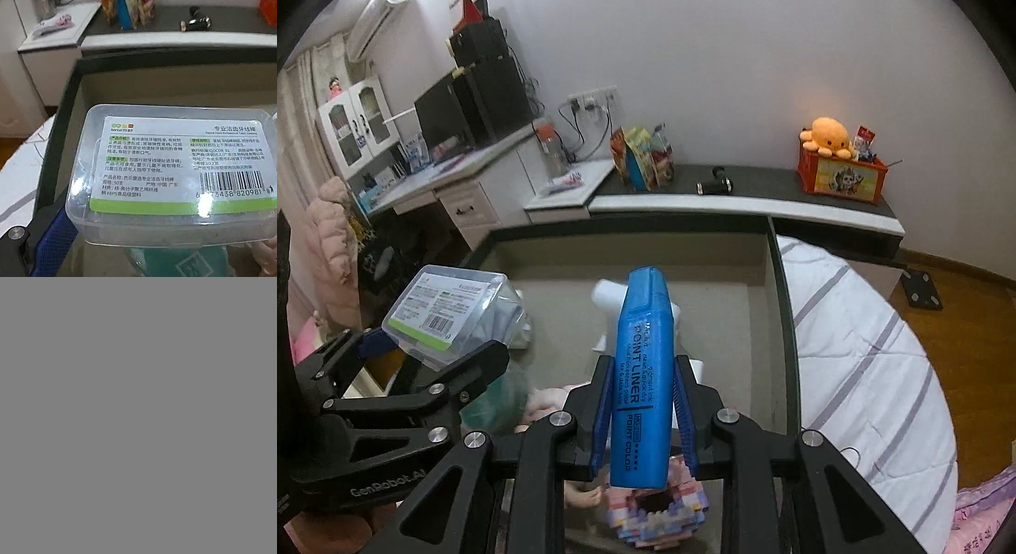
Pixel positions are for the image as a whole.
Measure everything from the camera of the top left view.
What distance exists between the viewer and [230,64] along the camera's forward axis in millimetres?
215

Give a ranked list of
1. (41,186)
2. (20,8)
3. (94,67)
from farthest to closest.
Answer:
(20,8) > (94,67) > (41,186)

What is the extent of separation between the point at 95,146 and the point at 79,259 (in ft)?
0.36

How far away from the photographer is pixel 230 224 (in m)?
0.08

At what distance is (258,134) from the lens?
0.10 m

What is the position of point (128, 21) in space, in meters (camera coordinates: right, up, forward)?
(-0.056, 0.478, 0.952)

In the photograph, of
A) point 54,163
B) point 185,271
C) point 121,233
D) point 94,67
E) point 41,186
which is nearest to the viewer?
point 121,233

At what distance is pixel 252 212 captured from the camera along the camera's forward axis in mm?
79

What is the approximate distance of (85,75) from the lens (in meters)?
0.23

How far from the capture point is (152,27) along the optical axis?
3.125 ft

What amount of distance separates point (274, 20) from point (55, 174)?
3.589 feet

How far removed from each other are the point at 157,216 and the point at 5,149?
1.32 meters

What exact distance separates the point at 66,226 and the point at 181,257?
0.219 ft

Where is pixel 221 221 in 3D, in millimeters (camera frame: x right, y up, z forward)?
(27, -29, 79)

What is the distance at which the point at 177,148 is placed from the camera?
9.7 cm

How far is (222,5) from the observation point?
1.05 meters

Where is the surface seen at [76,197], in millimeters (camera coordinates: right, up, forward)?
(-23, -22, 88)

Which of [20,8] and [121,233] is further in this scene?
[20,8]

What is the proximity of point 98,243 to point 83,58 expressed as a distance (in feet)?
0.55

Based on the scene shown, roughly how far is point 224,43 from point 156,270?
2.907 ft

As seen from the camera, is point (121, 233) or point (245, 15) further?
point (245, 15)

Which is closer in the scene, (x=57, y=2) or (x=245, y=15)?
(x=245, y=15)

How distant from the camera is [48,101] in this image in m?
1.21
